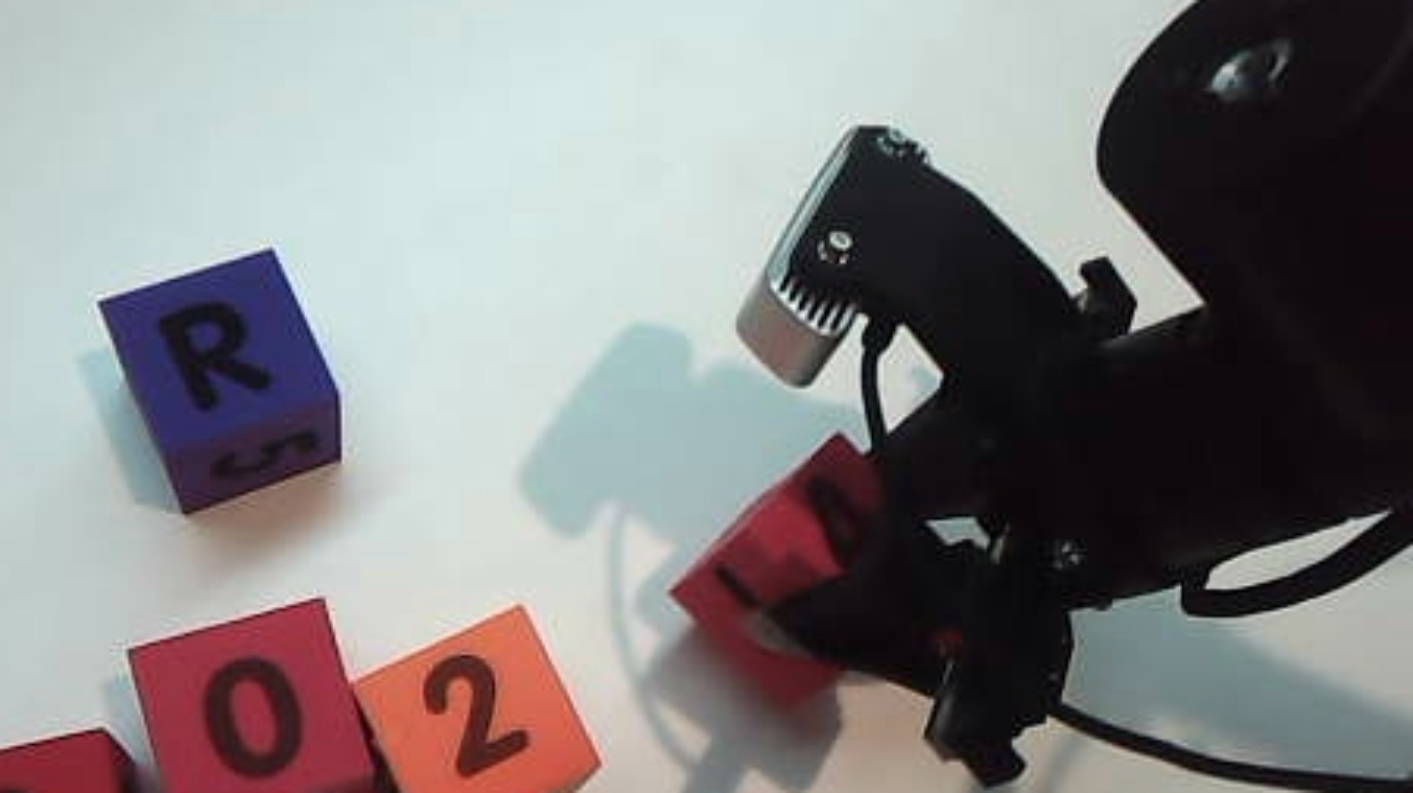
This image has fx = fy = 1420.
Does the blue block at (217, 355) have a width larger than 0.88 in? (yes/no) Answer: yes
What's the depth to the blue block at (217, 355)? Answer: approximately 15.7 in
